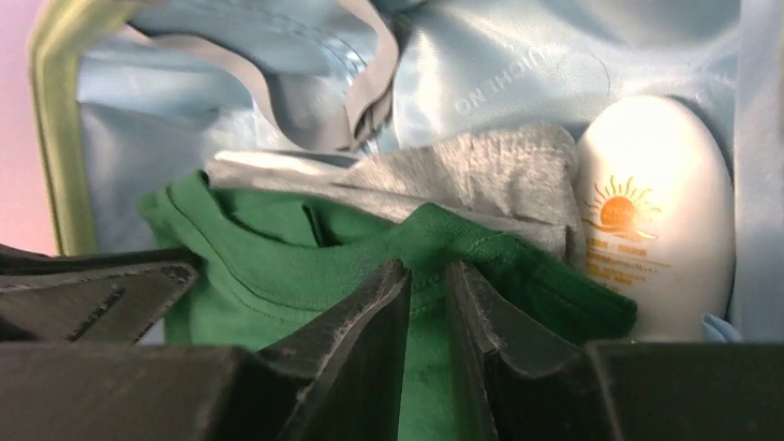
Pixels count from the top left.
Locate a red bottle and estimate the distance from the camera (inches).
I can't answer that: there isn't a red bottle in the photo.

Where in the image can you see a grey garment?
(489, 177)

Guess how far the white bottle is from the lens. Use a full sentence.
The white bottle is at a depth of 5.4 inches.

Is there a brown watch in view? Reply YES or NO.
NO

